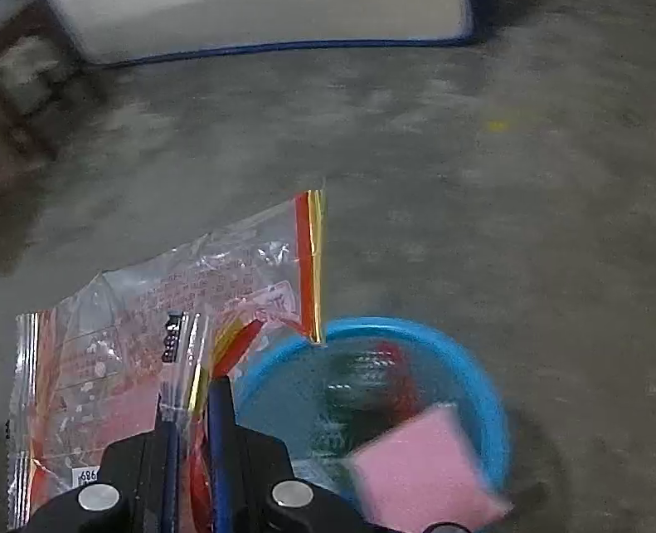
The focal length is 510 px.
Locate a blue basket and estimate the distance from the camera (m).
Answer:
(484, 389), 0.369 m

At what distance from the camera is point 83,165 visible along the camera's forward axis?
127.8cm

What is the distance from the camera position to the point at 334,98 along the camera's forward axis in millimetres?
1060

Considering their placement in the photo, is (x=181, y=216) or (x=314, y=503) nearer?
(x=314, y=503)

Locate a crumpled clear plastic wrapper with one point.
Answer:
(128, 354)

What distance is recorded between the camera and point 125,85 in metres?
1.520

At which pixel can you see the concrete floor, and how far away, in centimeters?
(610, 242), 64.9 centimeters

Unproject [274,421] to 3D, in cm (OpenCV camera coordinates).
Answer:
(-4.6, 14.4, 46.5)

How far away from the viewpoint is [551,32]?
966mm

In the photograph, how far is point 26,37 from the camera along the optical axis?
1161mm

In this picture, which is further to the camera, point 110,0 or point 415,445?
point 110,0

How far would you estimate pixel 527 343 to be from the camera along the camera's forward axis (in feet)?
2.001

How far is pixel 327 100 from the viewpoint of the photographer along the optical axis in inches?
41.96

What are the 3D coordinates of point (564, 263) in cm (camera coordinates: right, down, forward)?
(33.2, -0.4, 65.8)

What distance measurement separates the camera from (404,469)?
0.353 m

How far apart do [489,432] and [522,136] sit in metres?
0.619

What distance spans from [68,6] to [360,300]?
1500 millimetres

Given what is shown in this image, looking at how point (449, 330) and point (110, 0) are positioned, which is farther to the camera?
point (110, 0)

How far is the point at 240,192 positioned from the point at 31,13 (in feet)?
2.912

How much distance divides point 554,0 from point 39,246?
140.6 cm

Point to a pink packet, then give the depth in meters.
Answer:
(421, 471), 0.346 meters
